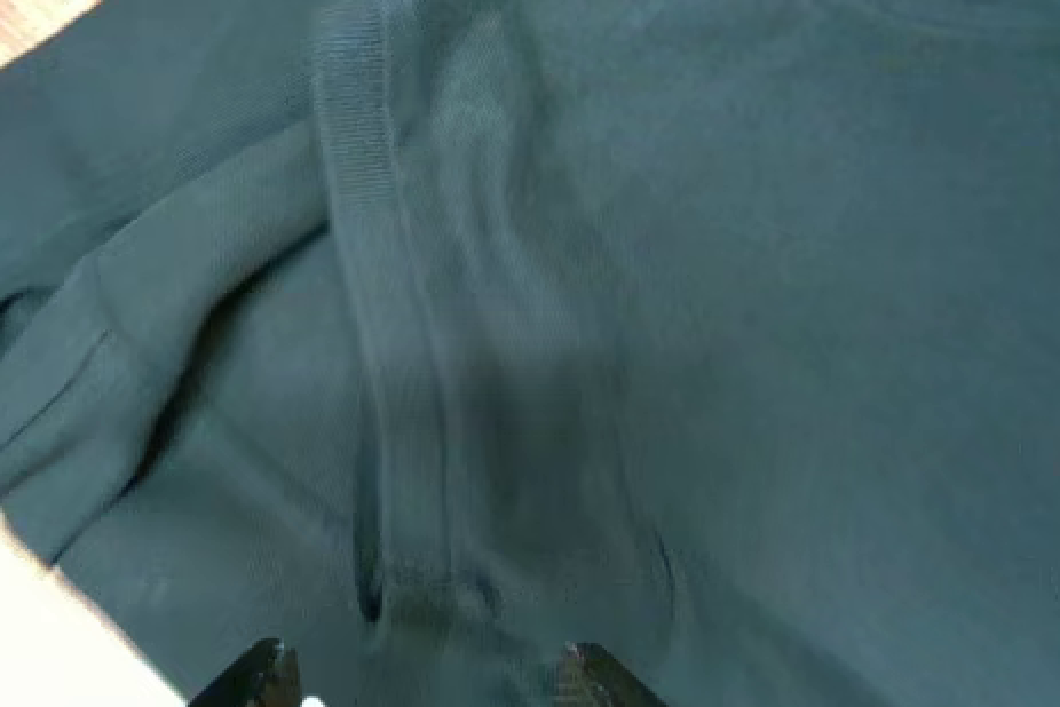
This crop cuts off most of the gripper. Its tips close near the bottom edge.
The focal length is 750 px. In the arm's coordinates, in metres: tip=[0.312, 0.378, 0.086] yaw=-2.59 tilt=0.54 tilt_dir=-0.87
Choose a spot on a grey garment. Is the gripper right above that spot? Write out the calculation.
Grey garment: pixel (472, 332)
Where the gripper would land: (457, 589)
Offset right in the picture ≈ 0.004 m
Offset up in the picture ≈ 0.062 m
Picture right, in the arm's axes = (cos(yaw), sin(yaw)) = (cos(-2.59), sin(-2.59)) = (-0.852, -0.524)
Picture up, in the arm's axes = (-sin(yaw), cos(yaw)) = (0.524, -0.852)
Move = offset right * picture right + offset up * picture up = 0.004 * (-0.852, -0.524) + 0.062 * (0.524, -0.852) = (0.029, -0.055) m
Goal = tip + move = (0.312, 0.378) + (0.029, -0.055) = (0.341, 0.323) m
Distance to move = sqrt(0.029^2 + (-0.055)^2) = 0.062 m
Lined up (within 0.02 m)? 0.062 >= 0.02, so no
